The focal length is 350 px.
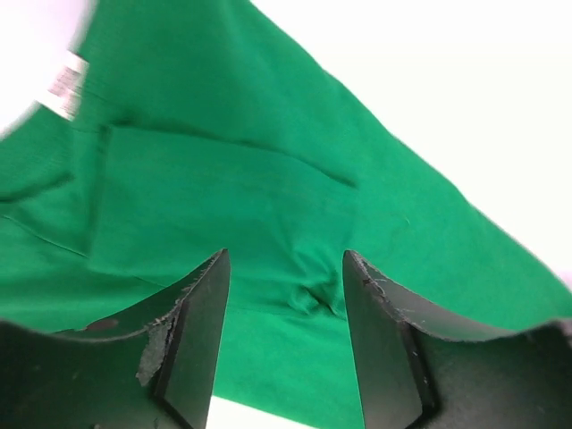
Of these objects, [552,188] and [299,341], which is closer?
[299,341]

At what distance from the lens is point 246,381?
25.6 centimetres

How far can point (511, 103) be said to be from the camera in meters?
0.291

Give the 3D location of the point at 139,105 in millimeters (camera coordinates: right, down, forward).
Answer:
(-78, -59, 181)

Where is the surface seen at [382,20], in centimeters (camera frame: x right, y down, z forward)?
(6.3, -13.3, 23.4)

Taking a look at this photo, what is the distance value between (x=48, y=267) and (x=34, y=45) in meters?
0.114

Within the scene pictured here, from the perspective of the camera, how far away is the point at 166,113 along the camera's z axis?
7.34 inches

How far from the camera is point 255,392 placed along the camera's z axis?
261 mm

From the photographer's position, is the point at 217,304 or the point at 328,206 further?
the point at 328,206

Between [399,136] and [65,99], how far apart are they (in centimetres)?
20.9

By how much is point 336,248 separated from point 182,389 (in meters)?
0.171

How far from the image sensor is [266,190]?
211mm

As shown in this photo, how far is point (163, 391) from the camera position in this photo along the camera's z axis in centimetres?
7.3

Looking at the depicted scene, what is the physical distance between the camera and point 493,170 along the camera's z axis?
299mm

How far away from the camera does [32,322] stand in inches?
7.60

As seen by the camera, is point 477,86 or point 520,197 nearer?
point 477,86

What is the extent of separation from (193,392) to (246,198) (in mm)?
129

